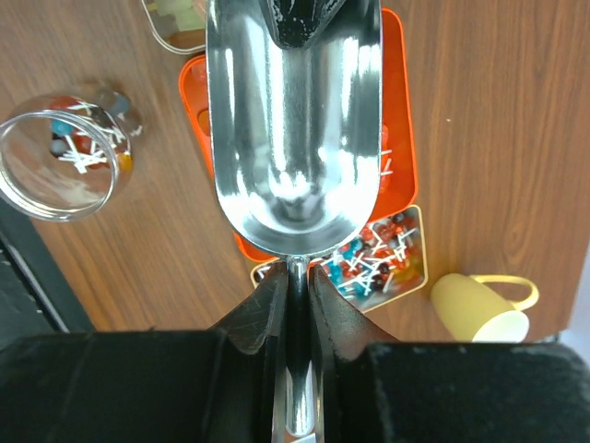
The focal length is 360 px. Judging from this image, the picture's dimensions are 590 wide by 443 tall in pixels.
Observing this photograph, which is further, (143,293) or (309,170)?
(143,293)

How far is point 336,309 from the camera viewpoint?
0.095 m

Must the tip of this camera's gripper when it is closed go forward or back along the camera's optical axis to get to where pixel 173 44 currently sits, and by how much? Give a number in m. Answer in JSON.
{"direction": "forward", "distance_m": 0.135}

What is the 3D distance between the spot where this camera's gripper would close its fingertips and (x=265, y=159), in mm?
48

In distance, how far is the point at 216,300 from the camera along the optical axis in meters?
0.418

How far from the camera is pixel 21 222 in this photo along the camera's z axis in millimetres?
325

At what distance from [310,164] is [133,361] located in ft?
0.342

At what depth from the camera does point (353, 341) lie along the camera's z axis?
7.4 centimetres

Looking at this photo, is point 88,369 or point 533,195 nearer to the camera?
point 88,369

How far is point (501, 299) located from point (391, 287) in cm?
13.7

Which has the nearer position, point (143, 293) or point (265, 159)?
point (265, 159)

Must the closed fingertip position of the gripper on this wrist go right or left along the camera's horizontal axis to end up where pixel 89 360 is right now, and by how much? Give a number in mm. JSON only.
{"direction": "left", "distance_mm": 18}

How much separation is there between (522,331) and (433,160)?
0.236 meters

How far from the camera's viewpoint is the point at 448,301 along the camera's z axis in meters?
0.474

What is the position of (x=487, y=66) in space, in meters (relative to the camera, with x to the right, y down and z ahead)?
(0.201, -0.174, 0.390)

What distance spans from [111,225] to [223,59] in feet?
0.928

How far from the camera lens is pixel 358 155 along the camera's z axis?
0.424 feet

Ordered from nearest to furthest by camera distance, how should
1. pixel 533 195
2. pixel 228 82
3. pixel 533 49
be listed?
pixel 228 82 < pixel 533 49 < pixel 533 195

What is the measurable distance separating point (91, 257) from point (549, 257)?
628 mm

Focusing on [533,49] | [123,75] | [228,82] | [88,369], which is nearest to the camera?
[88,369]

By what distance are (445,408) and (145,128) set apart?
344 millimetres

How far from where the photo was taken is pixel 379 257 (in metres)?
0.436

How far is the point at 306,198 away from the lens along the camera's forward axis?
132mm

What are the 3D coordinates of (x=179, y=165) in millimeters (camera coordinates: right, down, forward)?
(-116, -58, 343)

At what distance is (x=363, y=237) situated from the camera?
1.403 ft

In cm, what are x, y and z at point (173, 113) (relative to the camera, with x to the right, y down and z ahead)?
(-11.5, -10.1, 32.2)

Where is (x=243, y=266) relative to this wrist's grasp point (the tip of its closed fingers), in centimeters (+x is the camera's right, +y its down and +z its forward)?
(-6.4, 2.6, 26.0)
